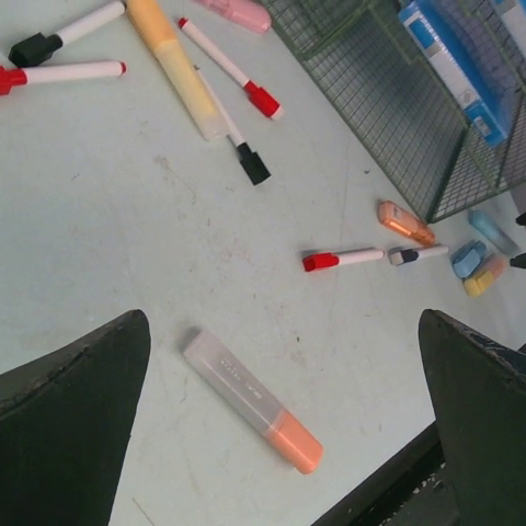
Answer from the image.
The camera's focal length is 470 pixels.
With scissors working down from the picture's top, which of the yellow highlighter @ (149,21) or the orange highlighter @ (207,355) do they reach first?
the yellow highlighter
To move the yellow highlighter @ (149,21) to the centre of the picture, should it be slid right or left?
right
